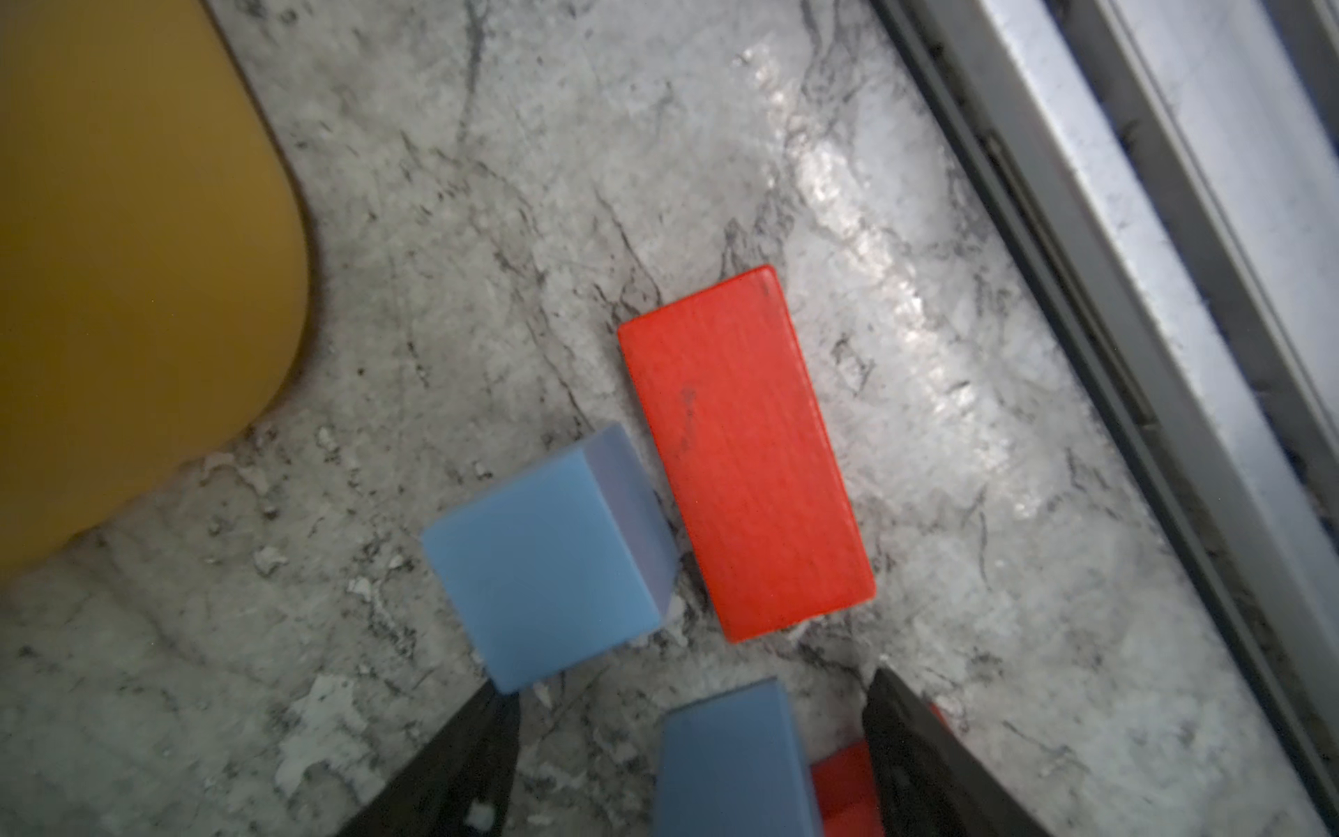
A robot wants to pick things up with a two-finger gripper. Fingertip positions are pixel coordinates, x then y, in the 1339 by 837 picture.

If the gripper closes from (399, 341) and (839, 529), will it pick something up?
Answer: No

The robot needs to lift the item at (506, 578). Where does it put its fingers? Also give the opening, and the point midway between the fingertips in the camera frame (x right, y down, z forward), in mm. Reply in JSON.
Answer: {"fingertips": [[468, 416], [908, 588]], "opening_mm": 90, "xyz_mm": [1, 14, 90]}

